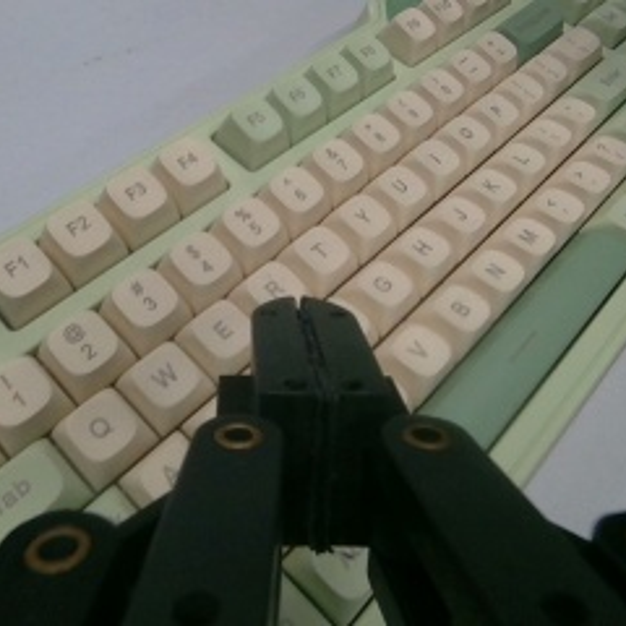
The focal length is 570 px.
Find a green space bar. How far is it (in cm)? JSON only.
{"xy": [481, 397], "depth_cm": 14.1}
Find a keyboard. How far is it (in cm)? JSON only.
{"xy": [473, 176], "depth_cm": 18.2}
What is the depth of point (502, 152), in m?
0.191
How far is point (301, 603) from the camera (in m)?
0.107
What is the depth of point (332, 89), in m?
0.190
